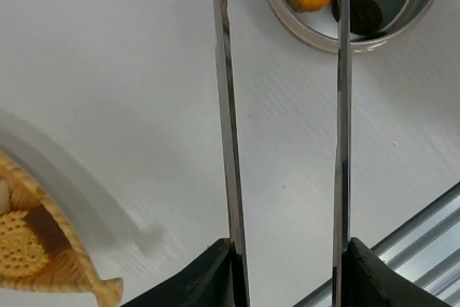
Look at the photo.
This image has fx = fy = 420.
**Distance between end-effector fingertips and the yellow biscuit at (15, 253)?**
25.3 cm.

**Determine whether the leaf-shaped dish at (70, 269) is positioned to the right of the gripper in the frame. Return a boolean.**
False

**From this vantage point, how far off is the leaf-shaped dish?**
31.2 cm.

